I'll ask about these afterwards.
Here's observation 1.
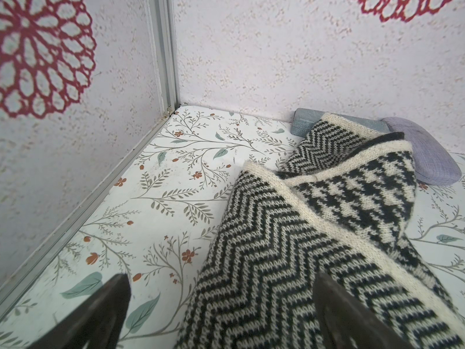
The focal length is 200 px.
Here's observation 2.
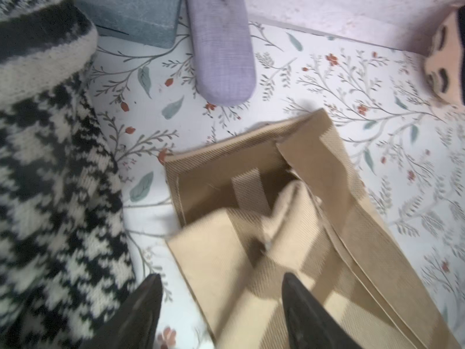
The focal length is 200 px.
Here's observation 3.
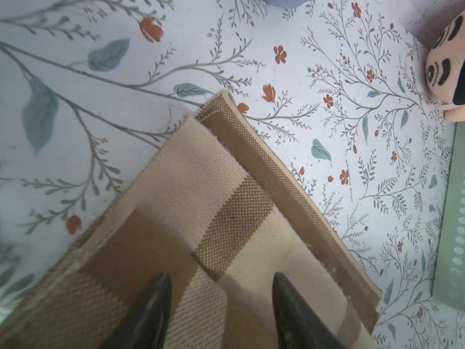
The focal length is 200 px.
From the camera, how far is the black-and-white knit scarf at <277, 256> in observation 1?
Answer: About 0.176 metres.
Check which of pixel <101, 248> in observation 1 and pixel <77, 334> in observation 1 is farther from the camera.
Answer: Pixel <101, 248> in observation 1.
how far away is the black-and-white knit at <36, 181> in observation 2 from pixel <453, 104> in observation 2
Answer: About 0.470 metres.
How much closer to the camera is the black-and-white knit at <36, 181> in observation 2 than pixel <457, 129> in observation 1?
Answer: 0.266 metres.
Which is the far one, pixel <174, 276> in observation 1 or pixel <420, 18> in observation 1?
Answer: Pixel <420, 18> in observation 1.
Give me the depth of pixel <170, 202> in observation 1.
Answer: About 0.244 metres.
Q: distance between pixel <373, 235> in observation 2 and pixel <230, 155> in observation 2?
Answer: About 0.186 metres.
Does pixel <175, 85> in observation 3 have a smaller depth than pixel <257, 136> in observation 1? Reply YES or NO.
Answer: YES.
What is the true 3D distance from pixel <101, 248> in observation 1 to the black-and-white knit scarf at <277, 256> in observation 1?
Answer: About 0.177 metres.
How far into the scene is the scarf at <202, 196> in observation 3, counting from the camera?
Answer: About 0.130 metres.
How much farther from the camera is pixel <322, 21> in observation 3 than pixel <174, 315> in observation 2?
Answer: 0.027 metres.
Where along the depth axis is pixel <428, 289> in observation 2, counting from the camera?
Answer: About 0.236 metres.
